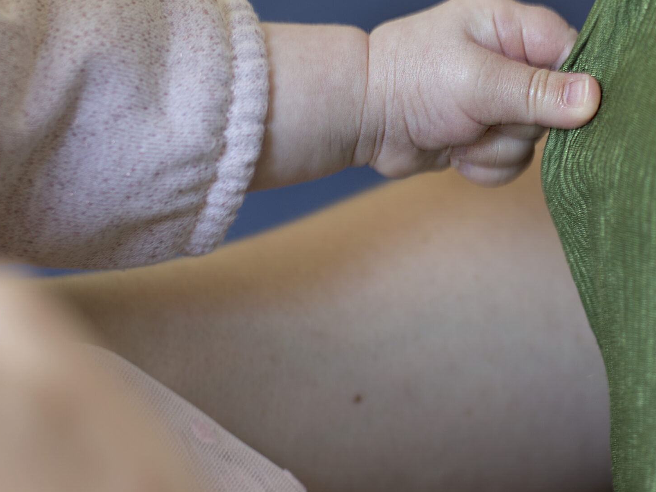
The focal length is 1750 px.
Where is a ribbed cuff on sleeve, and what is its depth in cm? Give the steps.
Location: (237, 123)
Endpoints: (214, 247), (249, 3)
Size in pixels = √((249 − 214)² + (247 − 3)²) = 246 px
Real size ≈ 6.7 cm
Distance = focal length × real size ÷ size in pixels = 1750 × 6.7 ÷ 246 = 47.7 cm
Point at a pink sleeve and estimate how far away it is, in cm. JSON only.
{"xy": [38, 88], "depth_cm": 45.0}
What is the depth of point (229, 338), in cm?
50.5
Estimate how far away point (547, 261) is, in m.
0.53
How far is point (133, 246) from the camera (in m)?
0.48
